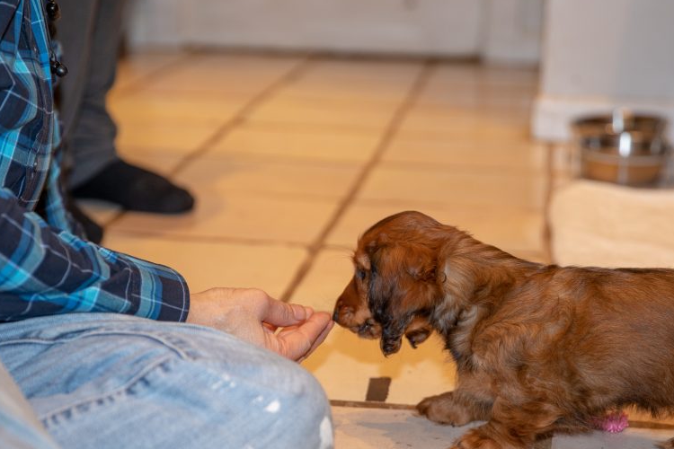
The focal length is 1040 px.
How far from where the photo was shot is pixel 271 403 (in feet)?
4.29

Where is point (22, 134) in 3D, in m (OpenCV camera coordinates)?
(-0.45, -0.13, 1.47)

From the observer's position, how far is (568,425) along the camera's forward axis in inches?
66.8

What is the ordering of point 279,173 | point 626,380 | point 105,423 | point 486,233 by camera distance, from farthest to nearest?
point 279,173, point 486,233, point 626,380, point 105,423

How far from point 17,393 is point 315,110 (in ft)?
10.7

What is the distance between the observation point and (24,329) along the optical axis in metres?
1.39

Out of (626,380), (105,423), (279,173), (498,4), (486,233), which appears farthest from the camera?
(498,4)

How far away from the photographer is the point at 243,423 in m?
1.29

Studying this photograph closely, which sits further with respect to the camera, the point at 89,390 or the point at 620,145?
the point at 620,145

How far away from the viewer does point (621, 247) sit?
2548 mm

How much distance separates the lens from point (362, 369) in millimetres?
2074

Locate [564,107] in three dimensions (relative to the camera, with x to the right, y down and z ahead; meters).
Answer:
(0.86, -0.44, 3.98)

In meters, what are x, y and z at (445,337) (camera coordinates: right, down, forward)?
(0.18, 0.19, 1.76)

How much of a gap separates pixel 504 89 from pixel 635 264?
252 cm

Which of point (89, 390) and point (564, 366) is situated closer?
point (89, 390)

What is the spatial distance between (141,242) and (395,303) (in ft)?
4.05

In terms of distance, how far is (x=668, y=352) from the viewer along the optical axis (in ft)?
5.31

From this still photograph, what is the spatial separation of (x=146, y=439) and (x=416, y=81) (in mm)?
3899

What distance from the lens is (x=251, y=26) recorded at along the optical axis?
18.7 feet

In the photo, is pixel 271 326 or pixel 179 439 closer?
pixel 179 439

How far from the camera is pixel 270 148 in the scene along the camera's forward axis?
3761mm

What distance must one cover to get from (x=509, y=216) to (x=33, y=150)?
1.77 m

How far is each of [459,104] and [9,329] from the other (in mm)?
3326
